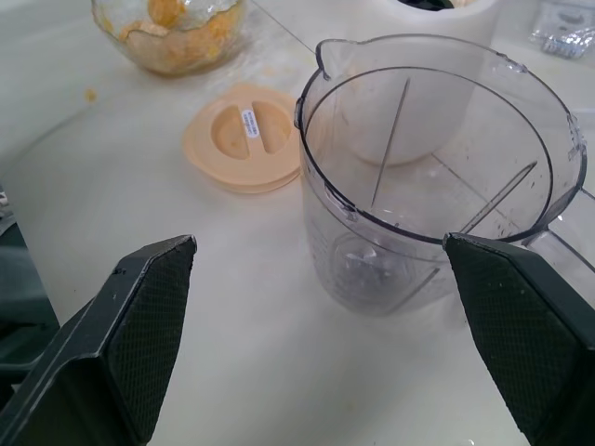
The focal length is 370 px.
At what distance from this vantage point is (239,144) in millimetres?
354

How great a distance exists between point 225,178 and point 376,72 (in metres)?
0.173

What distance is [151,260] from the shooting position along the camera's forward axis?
7.3cm

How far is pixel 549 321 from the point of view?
2.44 inches

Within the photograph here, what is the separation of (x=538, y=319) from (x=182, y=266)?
75 millimetres

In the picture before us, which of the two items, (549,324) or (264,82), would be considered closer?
(549,324)

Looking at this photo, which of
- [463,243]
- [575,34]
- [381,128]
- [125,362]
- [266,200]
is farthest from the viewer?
[575,34]

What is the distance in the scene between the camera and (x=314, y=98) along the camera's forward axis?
176 mm

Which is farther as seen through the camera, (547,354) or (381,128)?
(381,128)

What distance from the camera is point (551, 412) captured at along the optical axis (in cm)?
6.2

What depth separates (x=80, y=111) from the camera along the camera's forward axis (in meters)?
0.398

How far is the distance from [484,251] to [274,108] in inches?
12.56

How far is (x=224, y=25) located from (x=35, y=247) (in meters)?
0.290

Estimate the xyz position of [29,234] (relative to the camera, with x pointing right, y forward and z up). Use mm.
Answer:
(-244, 335, -13)

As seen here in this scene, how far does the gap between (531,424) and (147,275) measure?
0.077 meters

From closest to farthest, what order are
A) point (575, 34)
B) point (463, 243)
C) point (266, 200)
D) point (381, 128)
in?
1. point (463, 243)
2. point (381, 128)
3. point (266, 200)
4. point (575, 34)

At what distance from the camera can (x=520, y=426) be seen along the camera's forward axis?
70 mm

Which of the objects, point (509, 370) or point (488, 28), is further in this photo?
point (488, 28)

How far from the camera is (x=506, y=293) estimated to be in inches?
2.89

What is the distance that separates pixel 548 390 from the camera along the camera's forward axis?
0.063 m

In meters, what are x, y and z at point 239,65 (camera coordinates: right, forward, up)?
(-0.065, 0.437, 0.185)

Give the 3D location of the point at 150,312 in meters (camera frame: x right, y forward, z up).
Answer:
(-0.027, 0.070, -0.017)
